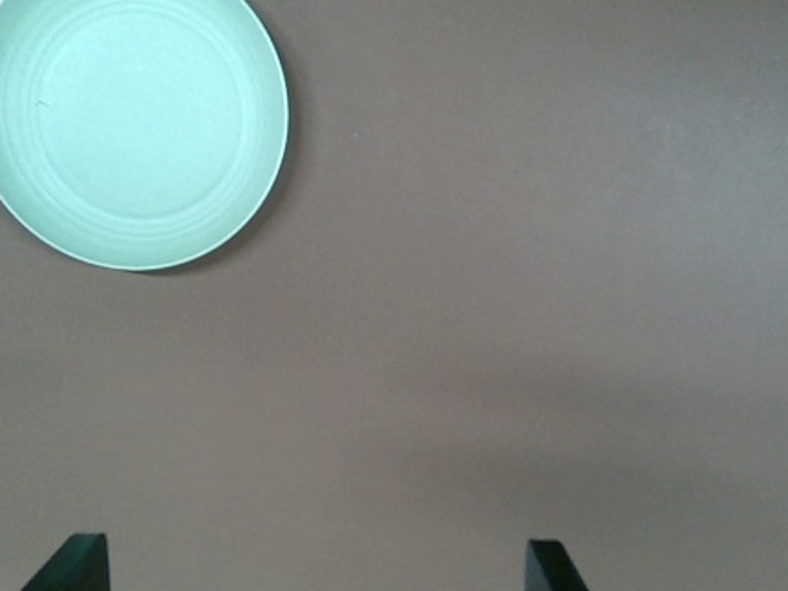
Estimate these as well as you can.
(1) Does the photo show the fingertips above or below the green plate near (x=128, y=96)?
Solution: In the photo, the fingertips are below the green plate near (x=128, y=96).
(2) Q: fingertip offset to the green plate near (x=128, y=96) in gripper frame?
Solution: 16.5 centimetres to the left, 16.5 centimetres up and 38.3 centimetres forward in the hand's frame.
